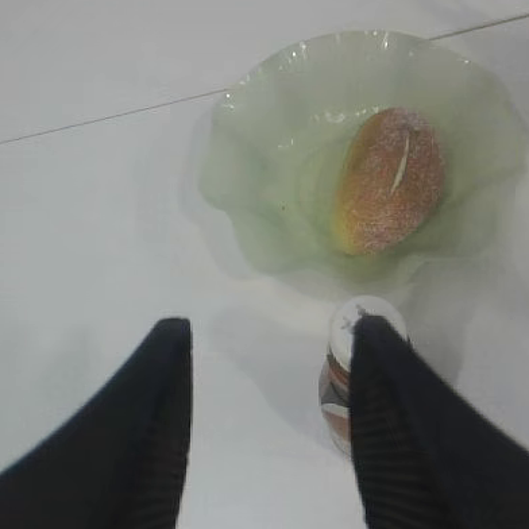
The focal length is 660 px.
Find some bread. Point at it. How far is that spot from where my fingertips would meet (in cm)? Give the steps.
Where the fingertips would meet: pixel (270, 365), depth ≈ 12.0 cm
Bread: pixel (390, 177), depth ≈ 42.8 cm
Ahead = object depth − fingertip depth = 42.8 − 12.0 = 30.8 cm
Right of the fingertips ≈ 8.3 cm
Down from the fingertips ≈ -4.0 cm
Distance = √(ahead² + right² + down²) = √(30.8² + 8.3² + (-4.0)²) = 32.1 cm
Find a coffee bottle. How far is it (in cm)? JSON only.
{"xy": [338, 423], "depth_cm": 33.1}
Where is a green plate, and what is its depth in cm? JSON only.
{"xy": [257, 177], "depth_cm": 49.8}
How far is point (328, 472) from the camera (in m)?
0.40
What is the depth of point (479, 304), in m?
0.44
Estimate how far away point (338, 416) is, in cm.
32.6
